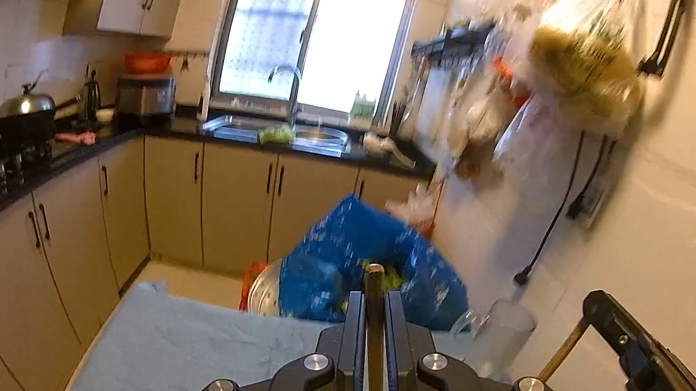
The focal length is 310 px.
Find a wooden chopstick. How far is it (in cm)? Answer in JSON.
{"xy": [375, 369], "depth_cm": 11.9}
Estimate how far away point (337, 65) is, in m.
1.745
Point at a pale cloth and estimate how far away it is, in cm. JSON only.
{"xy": [176, 364], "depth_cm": 34.6}
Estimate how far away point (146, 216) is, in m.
1.332
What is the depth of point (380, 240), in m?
0.800
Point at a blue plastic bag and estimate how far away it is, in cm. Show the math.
Pixel: (357, 258)
Endpoints: (287, 254), (452, 268)
Size in pixels = √((452 - 287)² + (268 - 254)²) = 166 px
Physical size ≈ 41.7 cm
Depth = focal length · physical size / size in pixels = 310 · 41.7 / 166 = 77.9 cm
